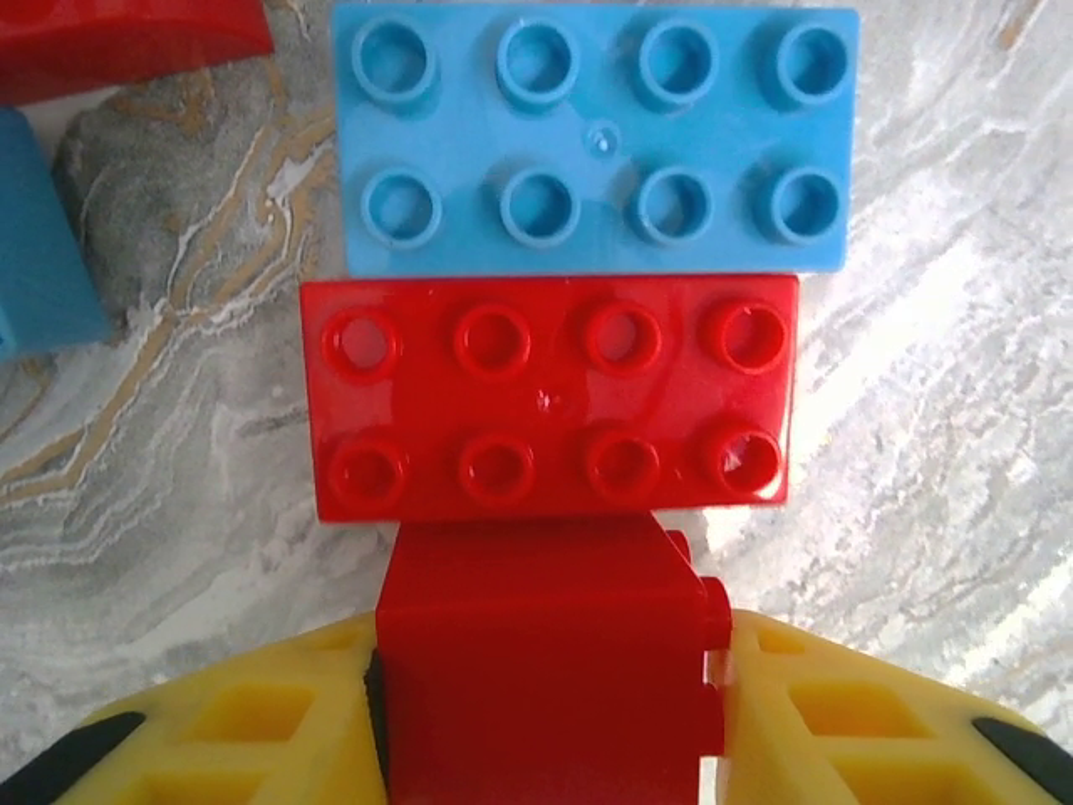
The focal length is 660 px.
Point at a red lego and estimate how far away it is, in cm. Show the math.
Location: (549, 394)
Edges: (308, 401), (789, 395)
Apparent size = sqrt((789 - 308)^2 + (401 - 395)^2) = 481 px
True size ≈ 6.3 cm
Distance = focal length * true size / apparent size = 660 * 6.3 / 481 = 8.6 cm
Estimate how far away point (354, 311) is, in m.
0.080
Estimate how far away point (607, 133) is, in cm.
7.9
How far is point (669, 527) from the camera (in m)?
0.110
